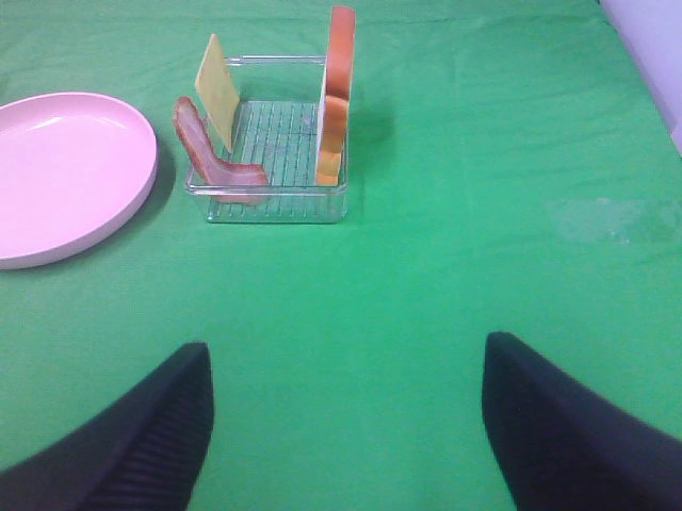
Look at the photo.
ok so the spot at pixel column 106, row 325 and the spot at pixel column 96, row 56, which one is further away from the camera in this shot the spot at pixel column 96, row 56
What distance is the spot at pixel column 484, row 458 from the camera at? 33.8 centimeters
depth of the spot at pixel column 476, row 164 50.5 centimeters
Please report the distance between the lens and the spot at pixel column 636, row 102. 55.7 centimeters
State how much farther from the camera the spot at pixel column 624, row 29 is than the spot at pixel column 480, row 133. 10.0 centimeters
